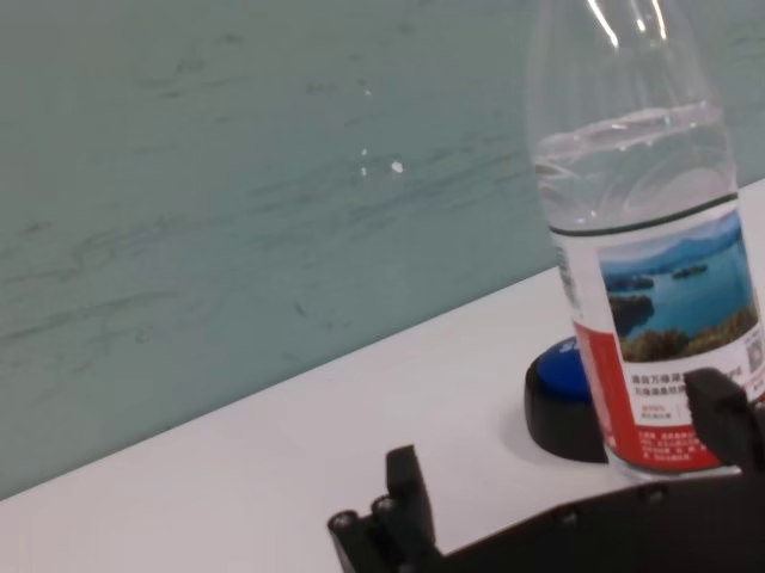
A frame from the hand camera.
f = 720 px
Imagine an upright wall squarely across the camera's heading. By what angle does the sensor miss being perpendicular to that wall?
Approx. 74°.

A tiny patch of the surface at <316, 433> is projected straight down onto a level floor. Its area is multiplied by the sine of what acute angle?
Approx. 90°.

